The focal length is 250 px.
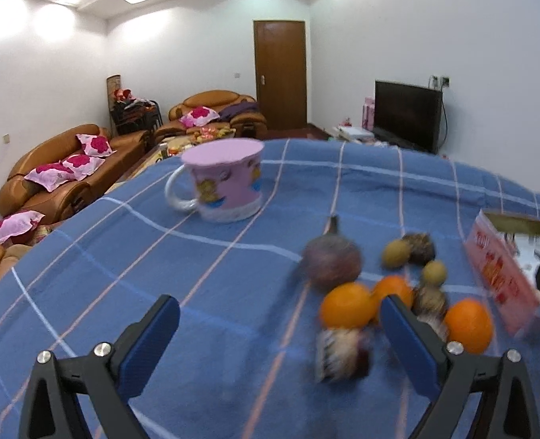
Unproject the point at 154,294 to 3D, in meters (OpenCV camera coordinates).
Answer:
(-0.103, 0.066, 0.192)

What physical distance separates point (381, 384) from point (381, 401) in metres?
0.013

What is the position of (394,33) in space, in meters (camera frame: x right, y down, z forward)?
(1.049, -1.628, 1.439)

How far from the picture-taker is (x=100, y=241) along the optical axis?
24.2 centimetres

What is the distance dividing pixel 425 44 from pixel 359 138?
101.1cm

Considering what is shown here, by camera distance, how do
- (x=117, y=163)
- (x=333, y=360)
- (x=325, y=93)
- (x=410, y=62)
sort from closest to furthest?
(x=333, y=360), (x=410, y=62), (x=117, y=163), (x=325, y=93)

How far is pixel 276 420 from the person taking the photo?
105mm

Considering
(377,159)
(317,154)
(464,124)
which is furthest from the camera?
(464,124)

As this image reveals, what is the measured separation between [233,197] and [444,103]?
1.691m

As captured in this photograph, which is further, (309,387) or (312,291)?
(312,291)

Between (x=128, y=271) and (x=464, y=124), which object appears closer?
(x=128, y=271)

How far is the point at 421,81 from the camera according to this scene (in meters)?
1.353

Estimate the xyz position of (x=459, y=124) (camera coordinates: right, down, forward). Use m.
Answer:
(1.182, -0.615, 1.106)

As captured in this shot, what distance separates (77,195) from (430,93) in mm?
2618

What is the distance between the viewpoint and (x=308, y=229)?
0.268 metres

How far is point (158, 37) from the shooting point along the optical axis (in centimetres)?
295.1

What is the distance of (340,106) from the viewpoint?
2.873 m

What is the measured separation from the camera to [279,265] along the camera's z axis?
21.9cm

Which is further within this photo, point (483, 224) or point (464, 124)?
point (464, 124)

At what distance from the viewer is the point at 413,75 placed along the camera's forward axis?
141.8 centimetres

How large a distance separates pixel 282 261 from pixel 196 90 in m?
4.208

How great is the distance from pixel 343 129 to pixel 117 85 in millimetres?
3871

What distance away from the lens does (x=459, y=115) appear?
1.087 meters
